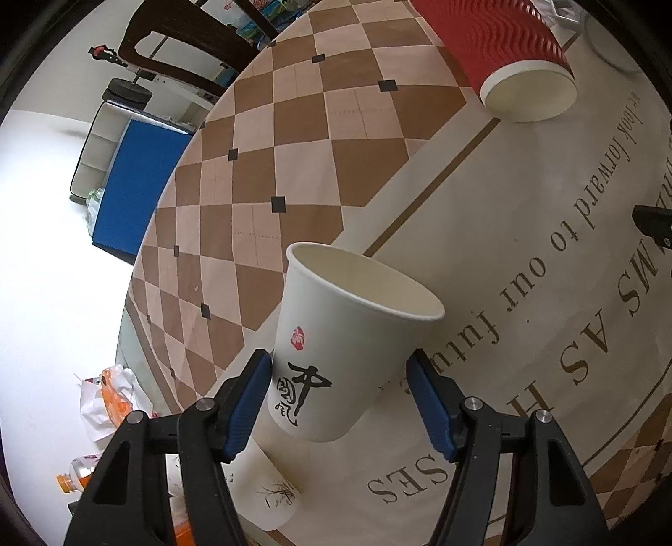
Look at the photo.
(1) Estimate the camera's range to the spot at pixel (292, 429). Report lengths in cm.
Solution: 11.3 cm.
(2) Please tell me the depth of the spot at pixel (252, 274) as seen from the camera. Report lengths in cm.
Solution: 19.2 cm.
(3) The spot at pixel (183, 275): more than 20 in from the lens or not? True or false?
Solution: False.
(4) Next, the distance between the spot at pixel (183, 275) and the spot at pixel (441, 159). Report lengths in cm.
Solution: 25.3 cm.
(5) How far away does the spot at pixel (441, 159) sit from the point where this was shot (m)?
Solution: 0.132 m.
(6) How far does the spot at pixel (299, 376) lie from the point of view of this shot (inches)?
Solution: 3.9 in.
